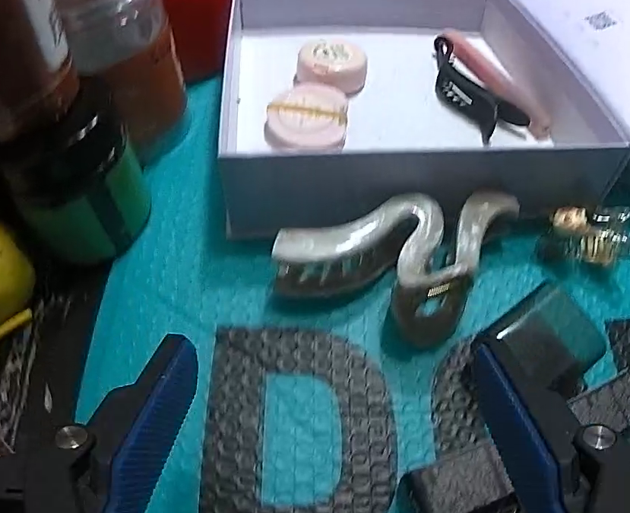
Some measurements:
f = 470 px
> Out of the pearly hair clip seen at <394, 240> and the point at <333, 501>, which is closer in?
Pretty sure it's the point at <333, 501>.
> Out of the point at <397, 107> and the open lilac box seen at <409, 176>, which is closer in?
Pretty sure it's the open lilac box seen at <409, 176>.
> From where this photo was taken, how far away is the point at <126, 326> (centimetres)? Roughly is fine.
Estimated at 21 centimetres.
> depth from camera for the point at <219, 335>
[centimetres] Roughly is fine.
21 centimetres, roughly.
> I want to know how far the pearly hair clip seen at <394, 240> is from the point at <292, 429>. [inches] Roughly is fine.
Estimated: 4 inches.
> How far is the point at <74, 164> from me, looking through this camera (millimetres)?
Depth: 187 millimetres.
